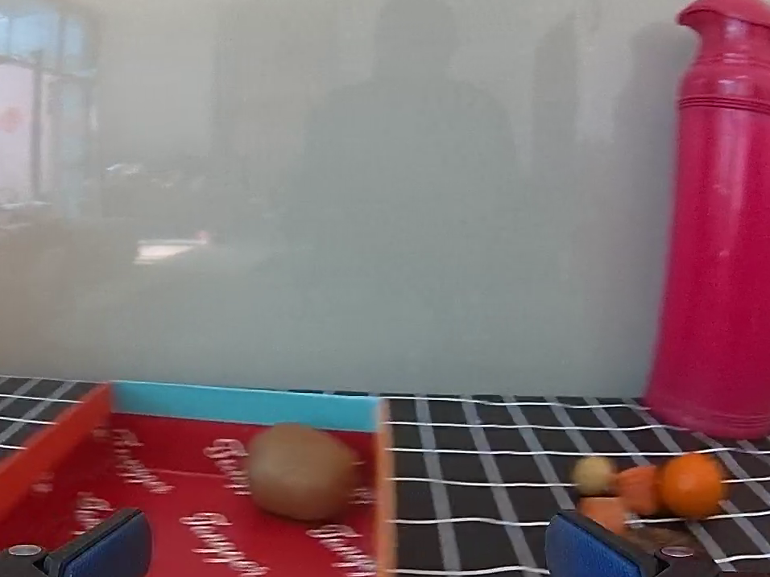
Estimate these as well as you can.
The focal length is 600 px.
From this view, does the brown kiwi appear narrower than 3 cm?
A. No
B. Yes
A.
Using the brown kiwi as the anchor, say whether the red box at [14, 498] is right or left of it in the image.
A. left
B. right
A.
